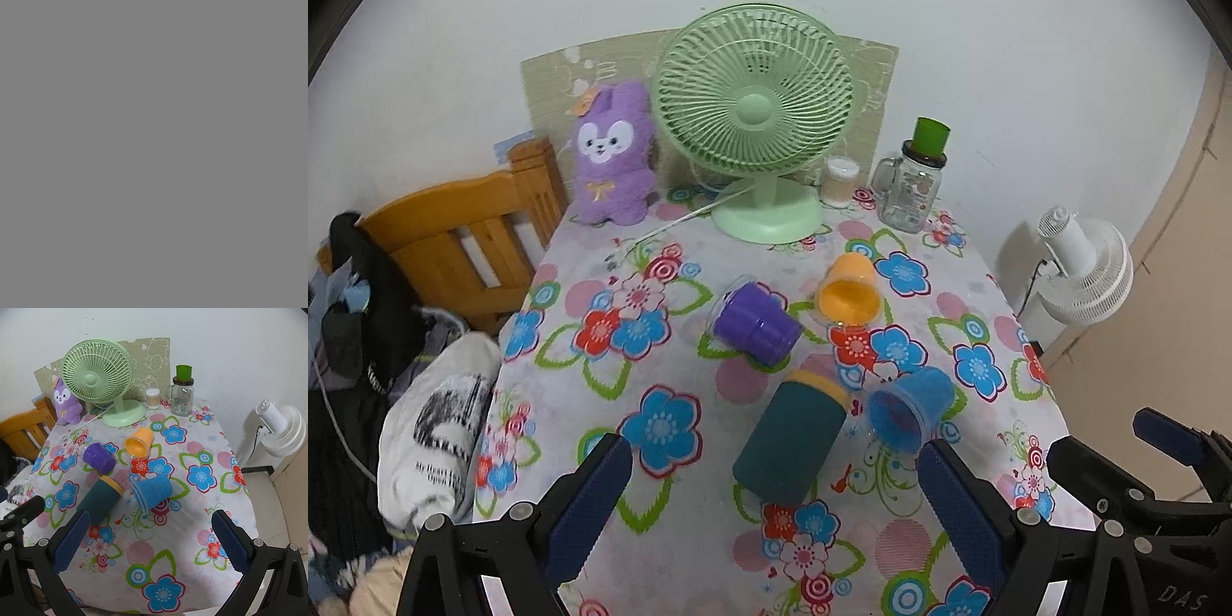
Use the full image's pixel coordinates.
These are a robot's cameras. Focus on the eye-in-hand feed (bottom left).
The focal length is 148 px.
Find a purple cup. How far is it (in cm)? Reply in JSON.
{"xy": [99, 458], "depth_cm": 35.7}
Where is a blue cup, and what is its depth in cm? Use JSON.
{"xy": [152, 492], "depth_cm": 28.7}
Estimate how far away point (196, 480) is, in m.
0.360
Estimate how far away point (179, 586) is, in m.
0.221
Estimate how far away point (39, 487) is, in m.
0.383
